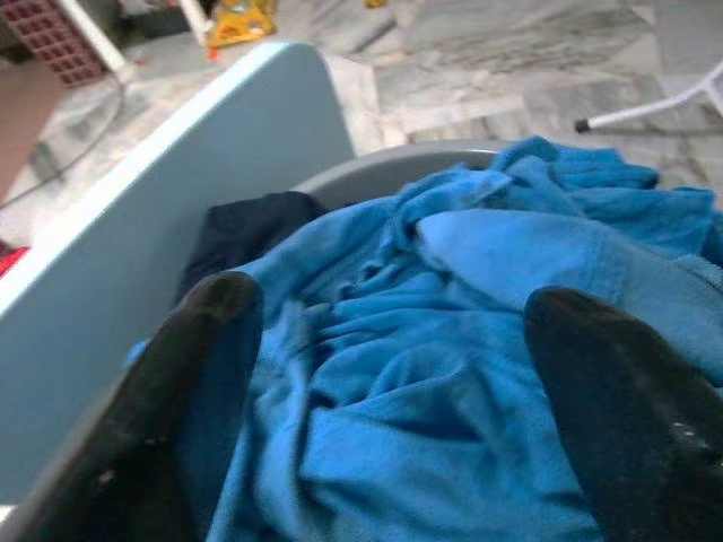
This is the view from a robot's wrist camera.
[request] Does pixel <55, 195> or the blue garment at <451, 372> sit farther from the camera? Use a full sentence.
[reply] Measured from the camera, the farther of pixel <55, 195> and the blue garment at <451, 372> is pixel <55, 195>.
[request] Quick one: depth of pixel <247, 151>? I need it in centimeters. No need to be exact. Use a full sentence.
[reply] The camera sees pixel <247, 151> at a depth of 34 centimeters.
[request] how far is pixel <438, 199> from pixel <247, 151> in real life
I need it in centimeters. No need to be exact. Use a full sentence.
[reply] The segment joining pixel <247, 151> and pixel <438, 199> has a length of 19 centimeters.
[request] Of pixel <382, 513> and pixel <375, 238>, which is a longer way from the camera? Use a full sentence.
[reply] Looking at pixel <382, 513> and pixel <375, 238>, the one further back is pixel <375, 238>.
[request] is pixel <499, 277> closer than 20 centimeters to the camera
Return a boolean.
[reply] True
